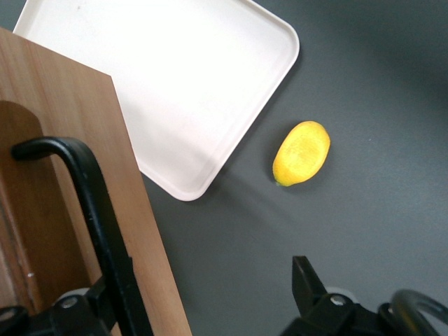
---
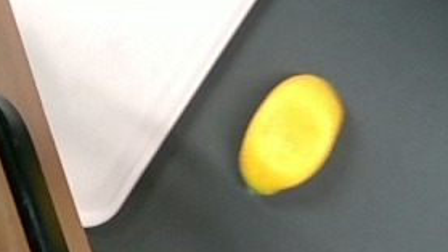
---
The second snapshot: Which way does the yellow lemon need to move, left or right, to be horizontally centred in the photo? left
